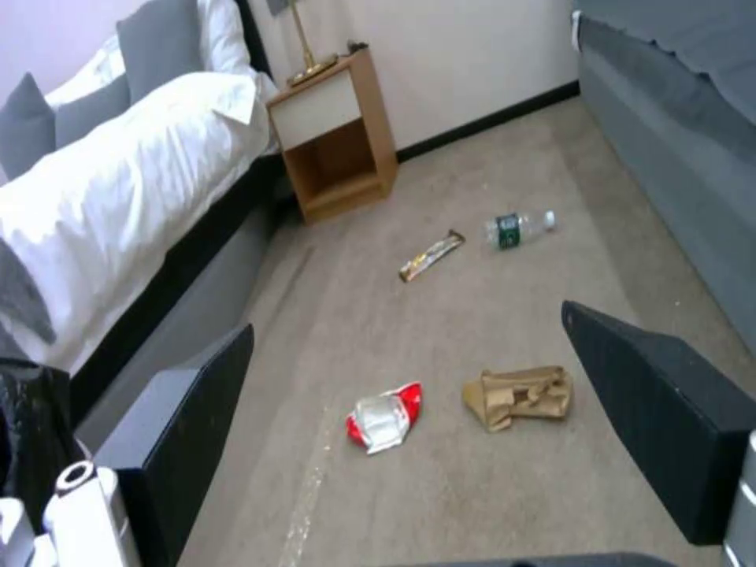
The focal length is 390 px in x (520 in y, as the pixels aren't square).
Q: Please report the distance between the lens and the long snack wrapper at [424, 261].
A: about 114.4 cm
Q: whats closer to the camera the small bottle or the garbage at [379, 424]
A: the garbage
